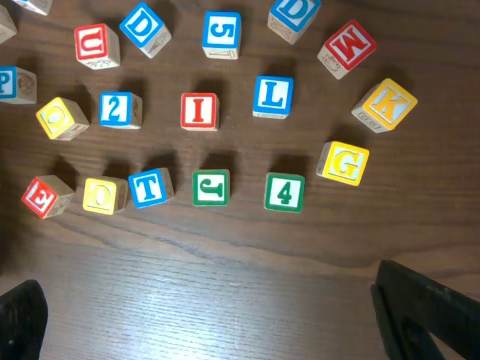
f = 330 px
Which horizontal direction in the frame leads the block at pixel [387, 103] to the blue-bordered cube at pixel [223, 21]? left
Seen from the wrist camera, is moving the wooden cube at pixel [49, 194] toward the block at pixel [387, 103] a move to the right or to the left? right
When the block at pixel [387, 103] is moved to the wooden cube at pixel [49, 194], is the motion up or down in the image? down
